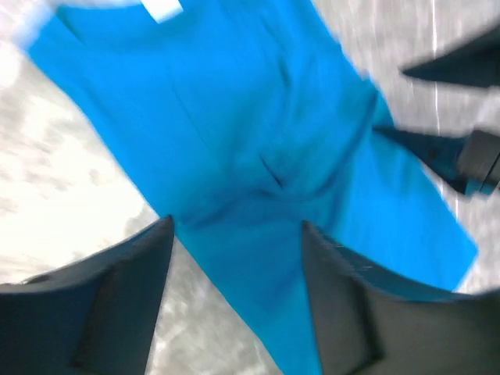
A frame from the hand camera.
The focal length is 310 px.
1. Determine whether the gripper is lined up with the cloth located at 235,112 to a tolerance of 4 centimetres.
Yes.
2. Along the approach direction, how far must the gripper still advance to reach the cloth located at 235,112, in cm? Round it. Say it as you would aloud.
Thirteen centimetres.
